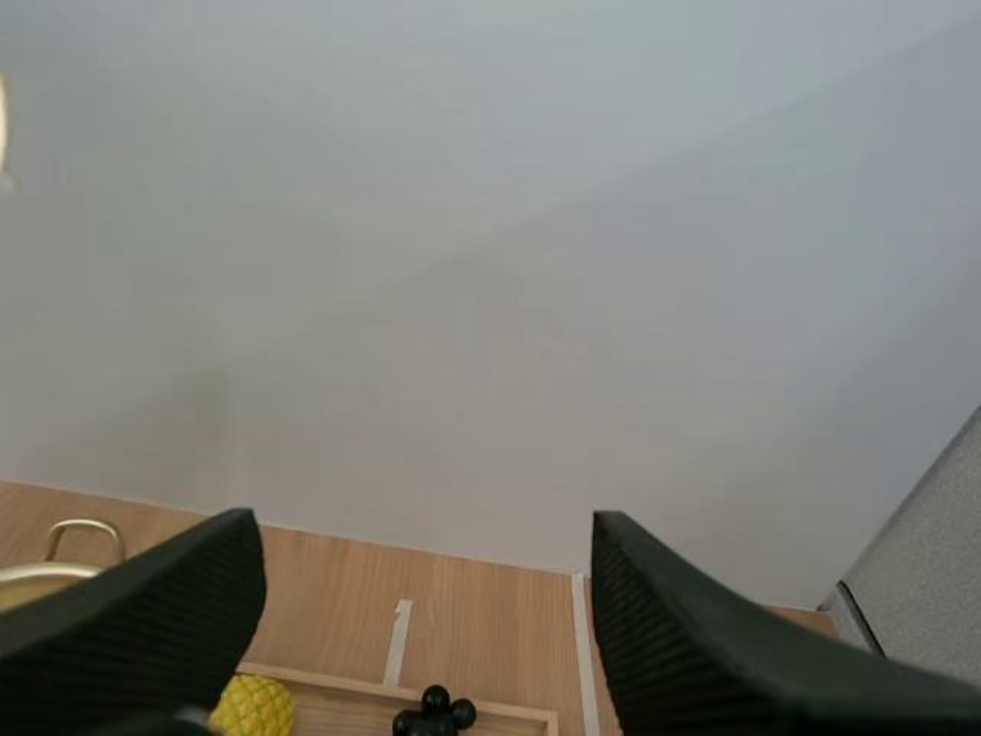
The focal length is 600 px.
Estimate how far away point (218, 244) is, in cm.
41.4
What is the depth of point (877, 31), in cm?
32.9
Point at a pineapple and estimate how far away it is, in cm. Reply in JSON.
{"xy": [252, 706], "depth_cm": 37.4}
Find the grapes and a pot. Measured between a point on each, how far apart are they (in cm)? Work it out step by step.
Grapes: at (431, 709), depth ≈ 42.0 cm
Pot: at (48, 565), depth ≈ 41.4 cm
Gap across the image ≈ 28.9 cm
Depth gap = 42.0 - 41.4 = 0.6 cm
Distance = √(gap across the image² + depth gap²) = √(28.9² + 0.6²) = 28.9 cm
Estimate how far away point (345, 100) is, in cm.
35.8
